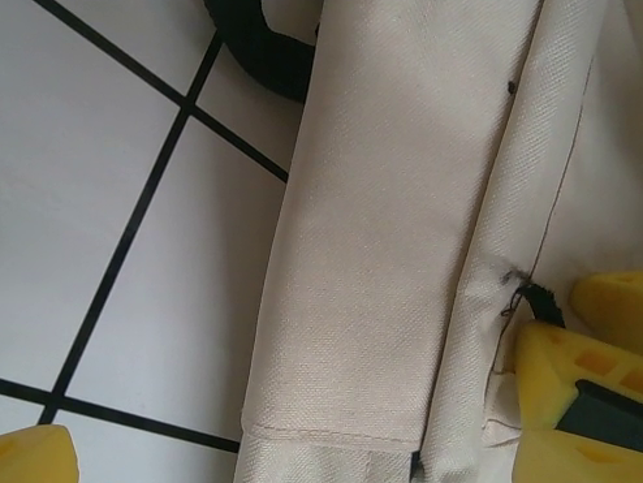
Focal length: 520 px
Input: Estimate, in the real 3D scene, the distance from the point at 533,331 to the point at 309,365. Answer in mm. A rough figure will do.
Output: 78
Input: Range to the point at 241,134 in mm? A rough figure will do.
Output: 185
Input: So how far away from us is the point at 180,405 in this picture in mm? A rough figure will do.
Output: 168
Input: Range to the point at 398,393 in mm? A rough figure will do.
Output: 161
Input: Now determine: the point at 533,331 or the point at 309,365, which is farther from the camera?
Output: point at 533,331
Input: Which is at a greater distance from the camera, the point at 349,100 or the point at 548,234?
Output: point at 548,234
